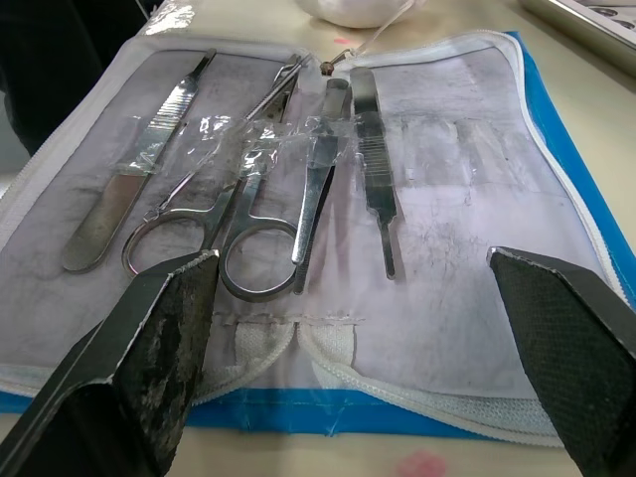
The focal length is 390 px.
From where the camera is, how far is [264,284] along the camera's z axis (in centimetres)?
9.6

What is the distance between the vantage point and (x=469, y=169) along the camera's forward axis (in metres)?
0.117

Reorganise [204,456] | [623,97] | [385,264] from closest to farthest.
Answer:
[204,456] → [385,264] → [623,97]

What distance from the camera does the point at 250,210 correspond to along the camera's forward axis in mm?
108

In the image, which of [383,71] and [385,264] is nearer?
[385,264]

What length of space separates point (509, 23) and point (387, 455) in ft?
0.734

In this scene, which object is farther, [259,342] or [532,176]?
[532,176]

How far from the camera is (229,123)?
134mm

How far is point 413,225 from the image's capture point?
10.5 cm

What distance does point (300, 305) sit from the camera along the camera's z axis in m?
0.091

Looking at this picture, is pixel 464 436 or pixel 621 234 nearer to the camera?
pixel 464 436

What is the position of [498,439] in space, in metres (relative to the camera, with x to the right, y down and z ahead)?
(0.034, 0.039, 0.072)

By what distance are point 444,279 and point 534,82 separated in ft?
0.343

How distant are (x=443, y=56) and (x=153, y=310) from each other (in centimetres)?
15.6

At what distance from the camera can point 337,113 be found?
13.7 cm

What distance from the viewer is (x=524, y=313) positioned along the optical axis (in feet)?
0.283

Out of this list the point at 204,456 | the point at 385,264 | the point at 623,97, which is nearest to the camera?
the point at 204,456

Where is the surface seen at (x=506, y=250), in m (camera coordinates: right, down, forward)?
(0.046, 0.004, 0.094)

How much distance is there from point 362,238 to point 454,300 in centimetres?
2.8

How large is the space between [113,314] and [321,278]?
0.047 m

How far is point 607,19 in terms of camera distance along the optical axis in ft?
0.631

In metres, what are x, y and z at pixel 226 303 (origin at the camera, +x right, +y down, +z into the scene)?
(-0.021, 0.017, 0.093)

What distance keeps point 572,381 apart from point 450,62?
0.446 ft
